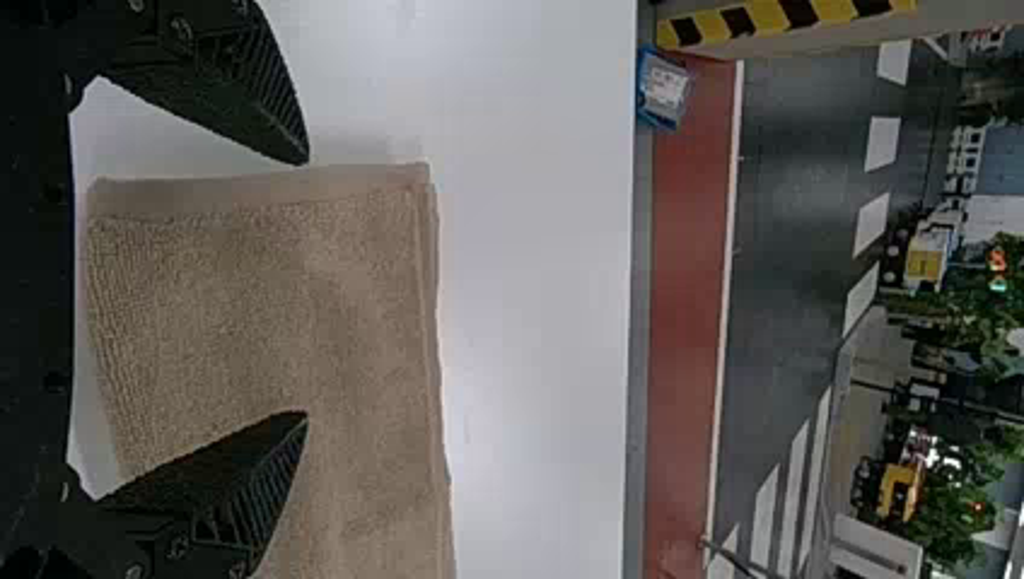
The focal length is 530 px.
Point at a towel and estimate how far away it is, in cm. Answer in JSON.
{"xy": [262, 276], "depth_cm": 23.7}
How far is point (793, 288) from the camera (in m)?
4.065
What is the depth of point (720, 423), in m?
3.261
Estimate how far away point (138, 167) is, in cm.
20.6
